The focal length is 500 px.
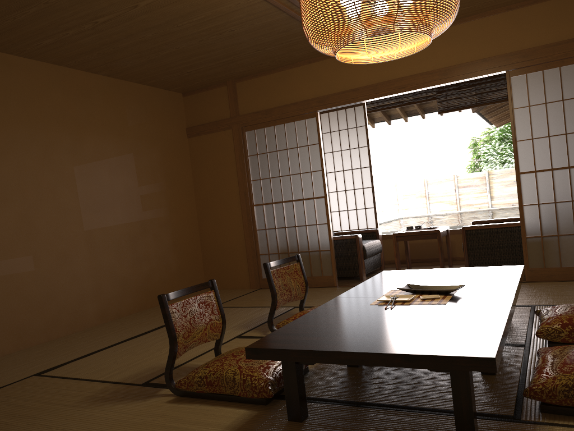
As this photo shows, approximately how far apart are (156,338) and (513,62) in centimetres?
392

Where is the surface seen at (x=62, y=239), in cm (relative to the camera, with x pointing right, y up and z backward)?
(-206, -13, -457)

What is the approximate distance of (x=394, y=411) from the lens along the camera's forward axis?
2148mm

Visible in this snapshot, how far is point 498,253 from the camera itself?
5.00 meters

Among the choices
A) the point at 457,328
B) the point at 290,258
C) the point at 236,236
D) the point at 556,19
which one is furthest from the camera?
the point at 236,236

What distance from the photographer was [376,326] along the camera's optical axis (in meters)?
2.21

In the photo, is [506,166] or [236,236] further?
[506,166]

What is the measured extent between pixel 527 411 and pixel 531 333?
114 centimetres

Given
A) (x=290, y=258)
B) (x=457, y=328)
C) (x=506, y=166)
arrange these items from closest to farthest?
(x=457, y=328) < (x=290, y=258) < (x=506, y=166)

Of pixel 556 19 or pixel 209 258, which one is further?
pixel 209 258

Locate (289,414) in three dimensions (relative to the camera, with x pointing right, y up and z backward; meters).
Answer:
(0.01, -0.82, -2.17)

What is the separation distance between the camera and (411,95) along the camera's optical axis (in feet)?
21.9

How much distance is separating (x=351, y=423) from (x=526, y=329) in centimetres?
163

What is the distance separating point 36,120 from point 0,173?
616 millimetres

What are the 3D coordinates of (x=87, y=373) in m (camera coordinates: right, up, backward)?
(-1.31, -0.97, -3.25)

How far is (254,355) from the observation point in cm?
210

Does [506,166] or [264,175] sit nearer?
[264,175]

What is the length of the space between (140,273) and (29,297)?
4.24 feet

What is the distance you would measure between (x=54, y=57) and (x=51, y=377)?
112 inches

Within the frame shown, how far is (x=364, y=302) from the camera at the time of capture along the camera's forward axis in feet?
9.04

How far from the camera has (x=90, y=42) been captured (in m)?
4.20

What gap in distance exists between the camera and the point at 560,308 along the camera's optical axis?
2912mm

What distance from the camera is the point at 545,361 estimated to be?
2145 millimetres
